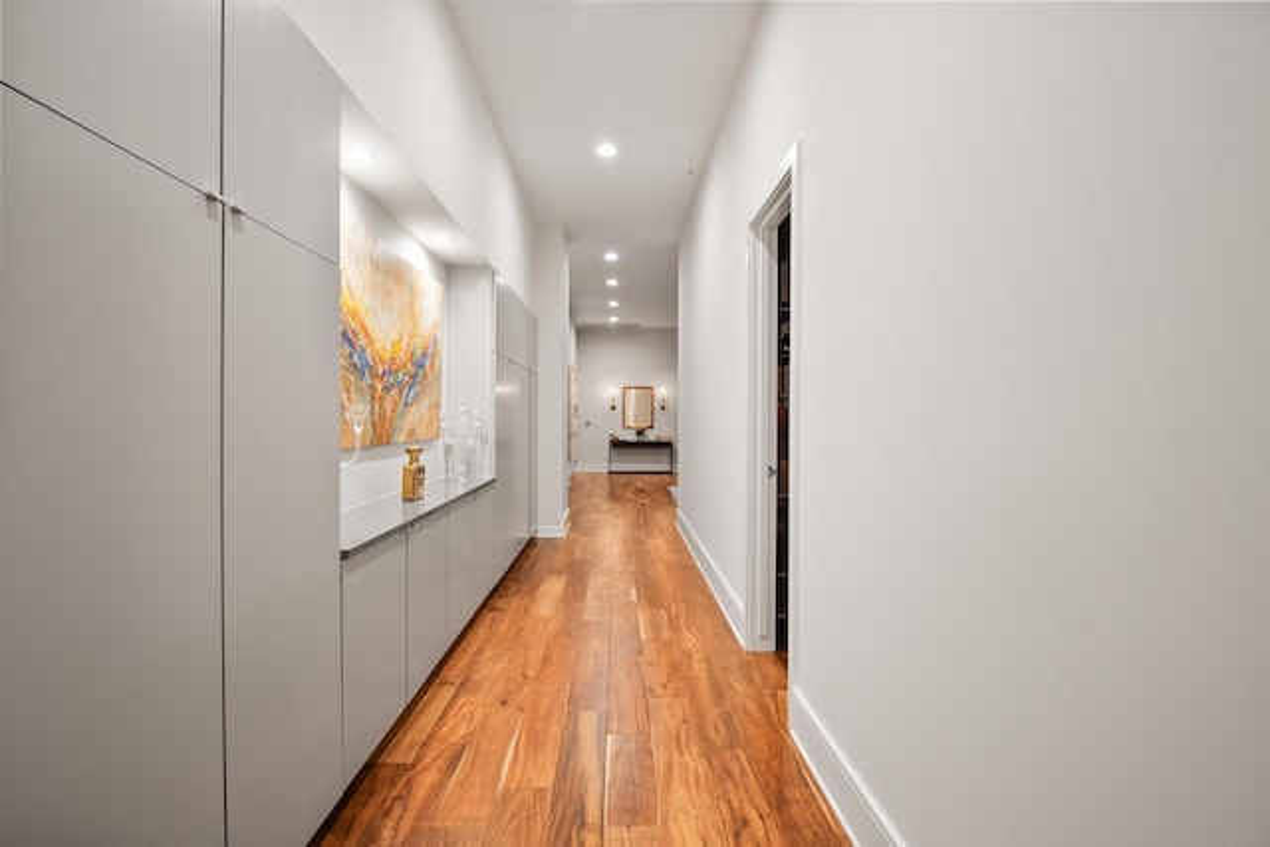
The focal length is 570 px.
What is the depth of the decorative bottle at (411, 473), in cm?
258.6
